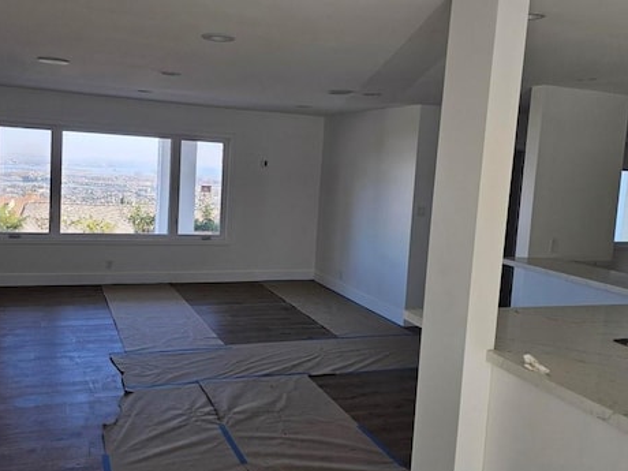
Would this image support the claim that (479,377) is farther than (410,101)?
No

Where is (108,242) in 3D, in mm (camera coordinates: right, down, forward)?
(-2564, 84, 6885)

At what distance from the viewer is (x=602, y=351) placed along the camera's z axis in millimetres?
2194

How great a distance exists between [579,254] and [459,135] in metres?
3.10

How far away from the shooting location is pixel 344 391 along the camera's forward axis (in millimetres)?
4112

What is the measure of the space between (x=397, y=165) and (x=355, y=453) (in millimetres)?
3682

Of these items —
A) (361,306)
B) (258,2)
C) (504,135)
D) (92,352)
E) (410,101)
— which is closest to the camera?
(504,135)

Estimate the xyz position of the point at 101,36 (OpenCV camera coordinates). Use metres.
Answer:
(-1.26, -1.19, 3.25)

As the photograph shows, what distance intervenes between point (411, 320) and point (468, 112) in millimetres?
1006

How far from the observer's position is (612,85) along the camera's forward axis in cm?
421

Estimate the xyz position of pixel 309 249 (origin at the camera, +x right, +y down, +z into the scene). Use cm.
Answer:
(-8, 19, 807)

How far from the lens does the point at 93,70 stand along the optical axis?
179 inches

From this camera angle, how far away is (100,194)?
22.4ft

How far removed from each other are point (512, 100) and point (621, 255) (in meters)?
8.73

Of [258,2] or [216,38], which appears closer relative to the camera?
[258,2]

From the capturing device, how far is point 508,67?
78.8 inches

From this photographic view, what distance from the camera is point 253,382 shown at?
409cm

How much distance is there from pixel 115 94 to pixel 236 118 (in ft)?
5.37

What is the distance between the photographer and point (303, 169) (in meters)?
7.85

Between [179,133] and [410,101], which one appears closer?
[410,101]

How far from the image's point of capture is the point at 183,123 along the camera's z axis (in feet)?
23.1

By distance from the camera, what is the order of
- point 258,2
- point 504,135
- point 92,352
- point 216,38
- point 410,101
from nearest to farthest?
point 504,135
point 258,2
point 216,38
point 92,352
point 410,101

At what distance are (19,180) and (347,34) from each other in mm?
5007
